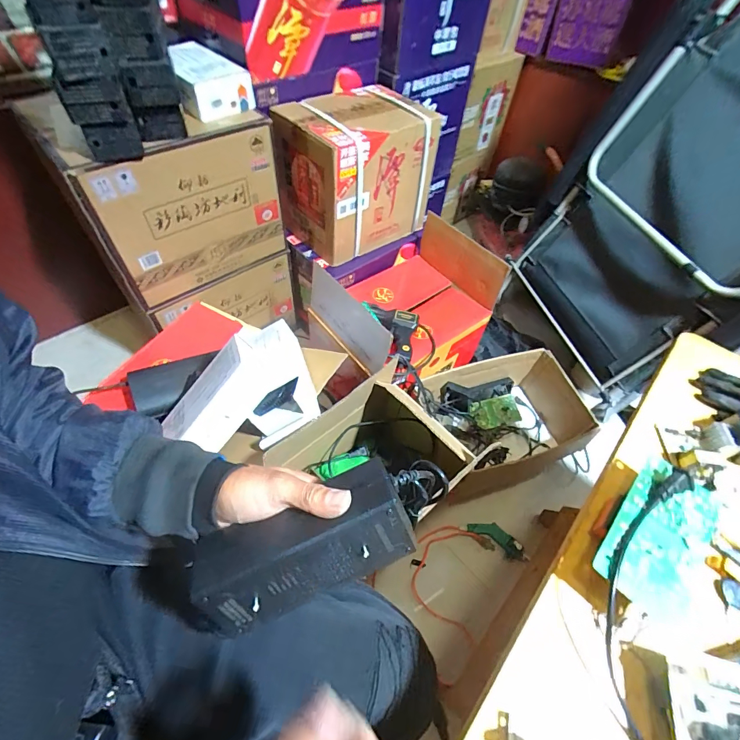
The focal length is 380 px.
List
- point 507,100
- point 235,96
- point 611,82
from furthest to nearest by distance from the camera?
1. point 507,100
2. point 611,82
3. point 235,96

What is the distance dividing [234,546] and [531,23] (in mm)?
1509

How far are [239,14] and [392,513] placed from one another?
0.88m

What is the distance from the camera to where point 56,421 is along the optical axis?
327 millimetres

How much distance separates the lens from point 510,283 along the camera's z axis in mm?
1238

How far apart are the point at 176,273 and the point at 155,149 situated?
0.794 ft

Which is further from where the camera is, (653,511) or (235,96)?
(235,96)

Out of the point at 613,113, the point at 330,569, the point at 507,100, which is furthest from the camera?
the point at 507,100

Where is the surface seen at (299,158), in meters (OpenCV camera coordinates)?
(-0.153, -0.458, 0.823)

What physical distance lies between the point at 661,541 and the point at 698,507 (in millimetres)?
66

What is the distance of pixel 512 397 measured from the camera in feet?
3.49

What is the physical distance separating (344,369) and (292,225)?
42.0cm

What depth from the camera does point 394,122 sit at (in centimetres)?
80.5

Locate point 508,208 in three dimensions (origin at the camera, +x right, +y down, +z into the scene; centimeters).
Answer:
(47.7, -55.7, 130.5)

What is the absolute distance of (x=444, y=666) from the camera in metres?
0.72

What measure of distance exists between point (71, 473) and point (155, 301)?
0.62 m

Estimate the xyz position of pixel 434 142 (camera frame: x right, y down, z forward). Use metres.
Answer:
(0.150, -0.532, 0.887)

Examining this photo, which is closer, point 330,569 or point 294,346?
point 330,569

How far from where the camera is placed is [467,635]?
78.6cm

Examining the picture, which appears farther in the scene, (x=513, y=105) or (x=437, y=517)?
(x=513, y=105)

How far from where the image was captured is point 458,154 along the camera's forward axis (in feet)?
4.48

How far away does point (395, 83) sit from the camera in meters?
0.88

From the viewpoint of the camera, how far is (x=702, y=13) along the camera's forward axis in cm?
69.9
